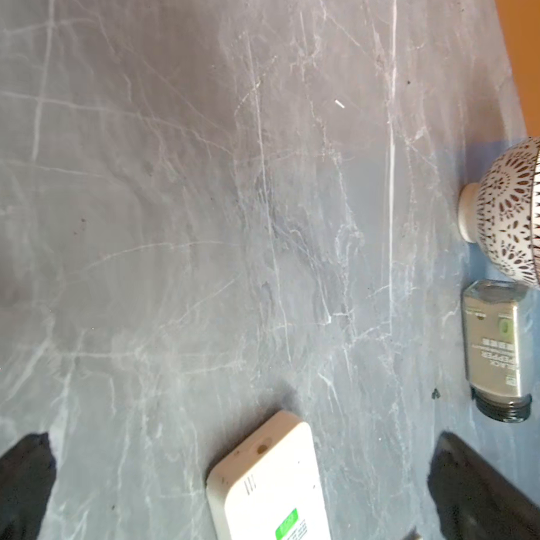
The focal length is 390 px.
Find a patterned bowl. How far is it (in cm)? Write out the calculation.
Position in the image: (516, 207)
Edges: (514, 146), (514, 279)
Apparent size = 279 - 146 = 133 px
True size ≈ 9.4 cm
Distance from the camera = focal length × true size / apparent size = 390 × 9.4 / 133 = 27.6 cm
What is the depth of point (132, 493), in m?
0.152
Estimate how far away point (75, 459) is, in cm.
13.8
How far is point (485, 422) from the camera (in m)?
0.390
